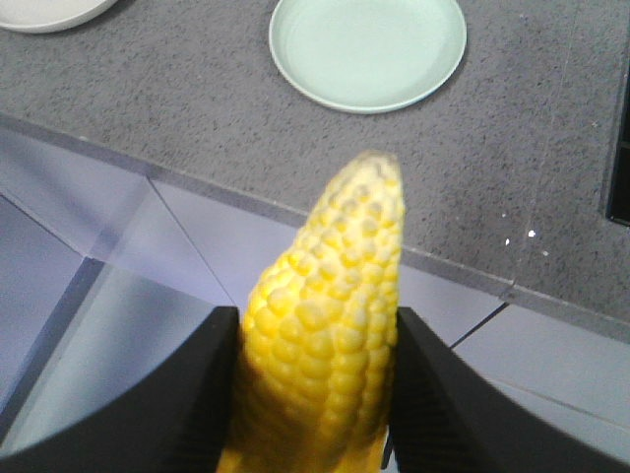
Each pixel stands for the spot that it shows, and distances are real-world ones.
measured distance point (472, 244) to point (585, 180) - 12.0 centimeters
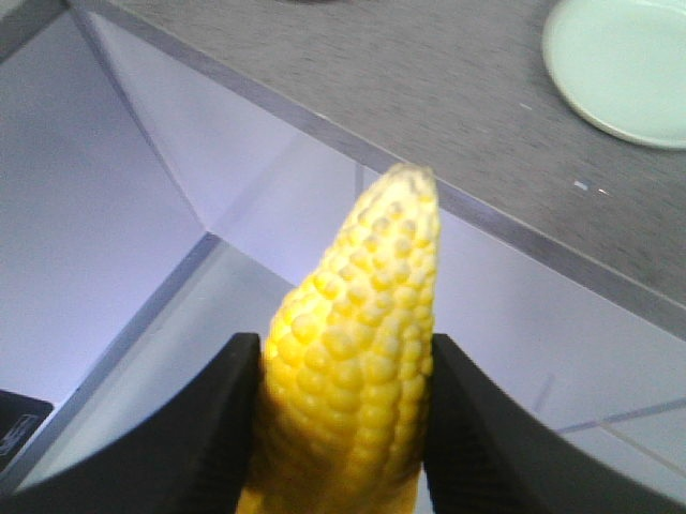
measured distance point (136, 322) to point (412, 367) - 117.3 centimeters
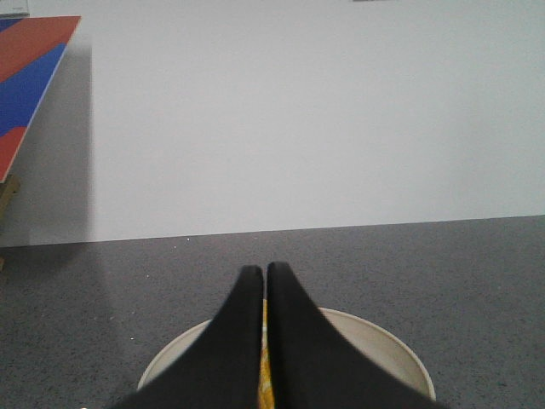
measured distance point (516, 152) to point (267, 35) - 44.6 centimeters
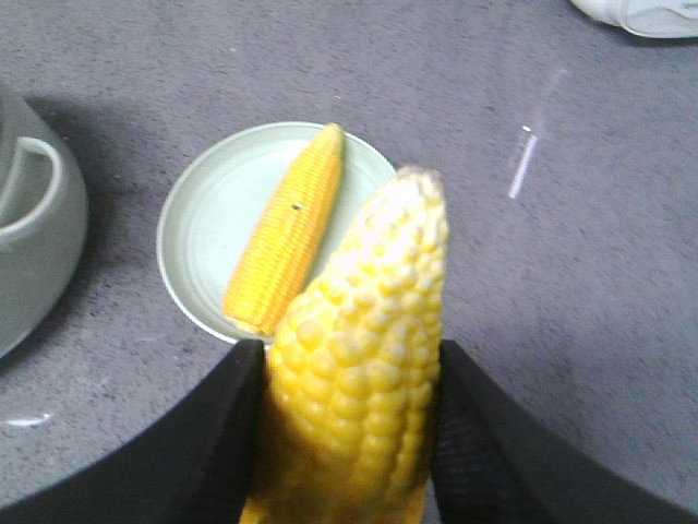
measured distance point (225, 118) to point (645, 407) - 40.2 centimeters
